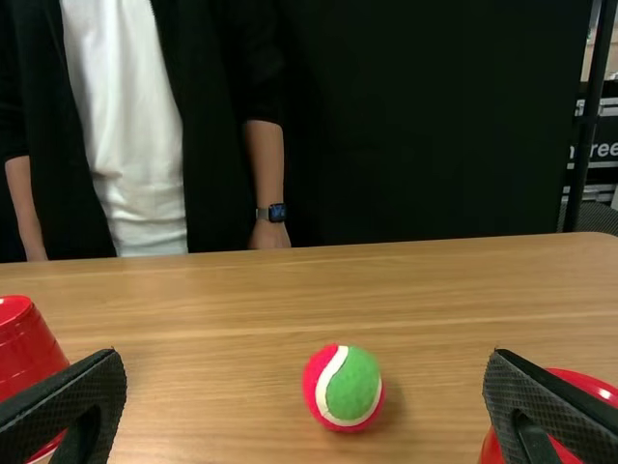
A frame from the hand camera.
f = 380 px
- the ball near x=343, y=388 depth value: 273 mm
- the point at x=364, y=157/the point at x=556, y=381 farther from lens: The point at x=364, y=157
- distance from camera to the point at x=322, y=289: 514 mm
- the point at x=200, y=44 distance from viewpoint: 595 mm
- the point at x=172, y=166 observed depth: 662 mm
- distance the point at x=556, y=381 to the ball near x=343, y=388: 219 mm
